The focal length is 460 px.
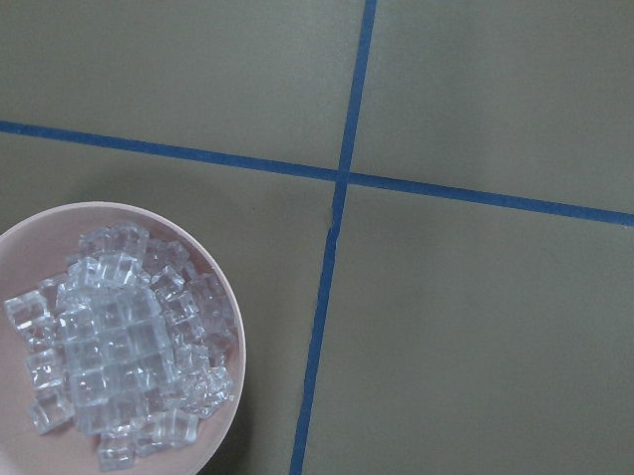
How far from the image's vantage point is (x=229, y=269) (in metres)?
0.396

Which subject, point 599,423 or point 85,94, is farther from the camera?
point 85,94

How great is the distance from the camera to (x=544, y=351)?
38.4cm

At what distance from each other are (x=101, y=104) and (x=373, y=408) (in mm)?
356

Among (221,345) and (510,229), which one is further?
(510,229)

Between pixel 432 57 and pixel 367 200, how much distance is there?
139 mm

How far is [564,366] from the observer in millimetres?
383

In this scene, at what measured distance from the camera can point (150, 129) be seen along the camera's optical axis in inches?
16.03

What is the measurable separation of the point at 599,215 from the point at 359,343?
231 millimetres

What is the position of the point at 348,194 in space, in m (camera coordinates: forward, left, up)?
(0.398, -0.027, 0.037)

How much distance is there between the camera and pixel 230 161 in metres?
0.403

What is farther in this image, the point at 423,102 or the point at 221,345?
the point at 423,102

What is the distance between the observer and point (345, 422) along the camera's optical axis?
385 mm

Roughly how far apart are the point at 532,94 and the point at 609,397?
0.867 feet

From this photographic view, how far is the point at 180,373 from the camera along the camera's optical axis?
33.8 centimetres

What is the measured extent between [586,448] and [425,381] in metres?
0.143

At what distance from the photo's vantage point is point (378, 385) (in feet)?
1.268

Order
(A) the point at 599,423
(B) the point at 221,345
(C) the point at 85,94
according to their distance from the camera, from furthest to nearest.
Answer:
(C) the point at 85,94, (A) the point at 599,423, (B) the point at 221,345

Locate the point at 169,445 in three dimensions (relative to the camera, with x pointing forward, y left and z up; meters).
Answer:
(0.336, 0.107, -0.152)

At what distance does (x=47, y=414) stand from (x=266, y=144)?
27.2cm

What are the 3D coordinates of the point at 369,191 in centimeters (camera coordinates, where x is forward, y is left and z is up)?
(39.7, -4.5, 4.0)

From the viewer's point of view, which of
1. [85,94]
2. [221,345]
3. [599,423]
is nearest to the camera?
[221,345]

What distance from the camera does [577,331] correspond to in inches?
15.14
